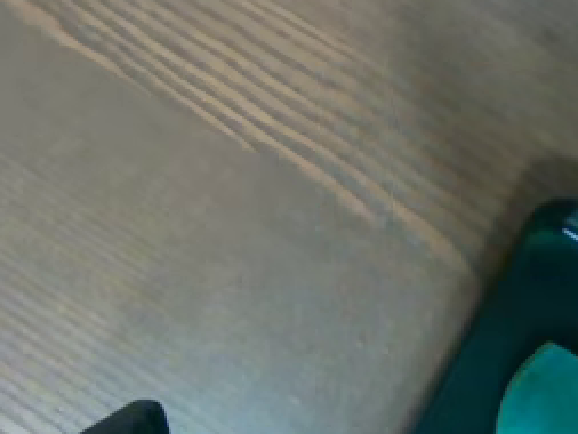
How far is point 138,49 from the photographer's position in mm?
430

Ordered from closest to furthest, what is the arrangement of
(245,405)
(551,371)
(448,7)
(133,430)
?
(133,430) < (551,371) < (245,405) < (448,7)

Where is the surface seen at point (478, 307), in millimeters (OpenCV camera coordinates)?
(100, 48, 385)

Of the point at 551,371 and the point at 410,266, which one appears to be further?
the point at 410,266

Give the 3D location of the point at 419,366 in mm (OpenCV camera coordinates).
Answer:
(67, 77, 381)

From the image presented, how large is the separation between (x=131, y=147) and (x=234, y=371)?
0.129 meters

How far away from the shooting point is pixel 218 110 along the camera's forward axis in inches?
16.50

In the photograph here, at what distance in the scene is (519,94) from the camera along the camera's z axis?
1.350ft

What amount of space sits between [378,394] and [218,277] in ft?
0.330

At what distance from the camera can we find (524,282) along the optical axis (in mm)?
380

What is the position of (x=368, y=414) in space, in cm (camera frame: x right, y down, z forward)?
(4.1, 9.9, 37.7)

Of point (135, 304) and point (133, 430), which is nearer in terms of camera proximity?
point (133, 430)

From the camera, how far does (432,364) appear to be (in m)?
0.381

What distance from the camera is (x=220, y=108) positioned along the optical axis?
1.375 feet

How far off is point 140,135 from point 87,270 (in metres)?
0.074

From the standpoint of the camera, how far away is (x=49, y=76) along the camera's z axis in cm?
42.9

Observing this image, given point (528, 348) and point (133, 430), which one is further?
point (528, 348)

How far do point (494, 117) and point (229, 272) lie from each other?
0.550 feet

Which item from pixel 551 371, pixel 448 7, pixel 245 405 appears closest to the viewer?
pixel 551 371

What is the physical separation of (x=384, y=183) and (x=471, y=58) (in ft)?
0.303

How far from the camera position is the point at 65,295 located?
1.316 feet

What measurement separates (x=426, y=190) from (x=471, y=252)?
4.2cm

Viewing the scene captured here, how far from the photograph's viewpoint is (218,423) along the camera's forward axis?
0.382m
